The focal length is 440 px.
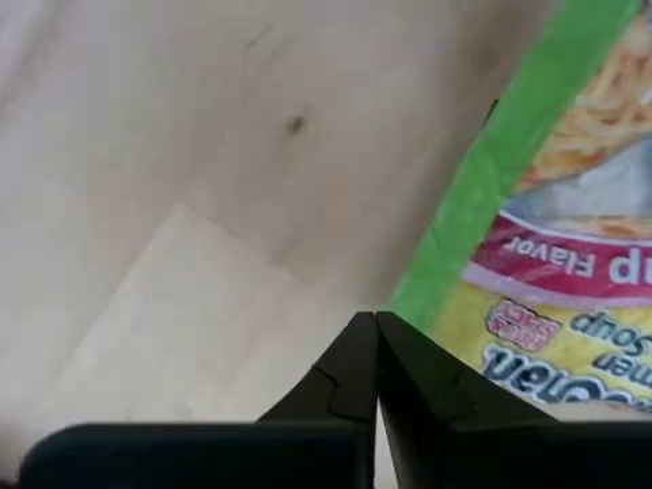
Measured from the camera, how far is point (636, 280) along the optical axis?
0.115 metres

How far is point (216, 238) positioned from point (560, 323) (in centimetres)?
9.8

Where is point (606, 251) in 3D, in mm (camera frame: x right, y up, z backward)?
(71, -2, -111)

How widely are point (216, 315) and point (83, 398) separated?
0.165 ft

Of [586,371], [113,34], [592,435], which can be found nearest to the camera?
[592,435]

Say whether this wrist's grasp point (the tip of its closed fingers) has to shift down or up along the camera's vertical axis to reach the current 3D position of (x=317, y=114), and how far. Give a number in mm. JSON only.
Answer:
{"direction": "up", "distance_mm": 54}

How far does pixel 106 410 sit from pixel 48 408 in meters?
0.017

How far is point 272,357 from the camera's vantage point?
0.145m

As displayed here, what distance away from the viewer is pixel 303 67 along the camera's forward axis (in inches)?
4.35

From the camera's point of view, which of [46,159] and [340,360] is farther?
[46,159]

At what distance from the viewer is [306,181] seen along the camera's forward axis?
0.403ft

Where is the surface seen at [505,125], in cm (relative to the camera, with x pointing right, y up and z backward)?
(4.1, 2.7, -10.0)

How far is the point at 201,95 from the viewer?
0.355 feet

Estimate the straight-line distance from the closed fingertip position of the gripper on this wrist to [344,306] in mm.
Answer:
34

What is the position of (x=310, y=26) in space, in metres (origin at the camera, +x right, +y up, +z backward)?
(-0.004, 0.053, -0.107)

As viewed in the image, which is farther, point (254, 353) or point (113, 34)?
point (254, 353)

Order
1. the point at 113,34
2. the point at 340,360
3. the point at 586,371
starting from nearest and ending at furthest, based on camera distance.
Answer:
the point at 340,360, the point at 113,34, the point at 586,371

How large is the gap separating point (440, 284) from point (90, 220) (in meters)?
0.093

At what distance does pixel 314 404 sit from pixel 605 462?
0.037m

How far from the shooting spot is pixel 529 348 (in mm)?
123

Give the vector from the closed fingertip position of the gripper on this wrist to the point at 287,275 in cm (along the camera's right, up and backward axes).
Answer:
(-2.3, 1.1, -2.4)

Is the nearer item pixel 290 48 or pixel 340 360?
pixel 340 360

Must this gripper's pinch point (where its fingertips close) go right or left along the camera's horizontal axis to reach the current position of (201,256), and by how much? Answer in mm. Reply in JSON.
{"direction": "left", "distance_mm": 46}

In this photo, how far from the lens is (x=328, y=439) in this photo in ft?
0.113

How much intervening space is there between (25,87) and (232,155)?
48 millimetres

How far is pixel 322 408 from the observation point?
0.061 metres

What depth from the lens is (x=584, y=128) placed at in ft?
0.324
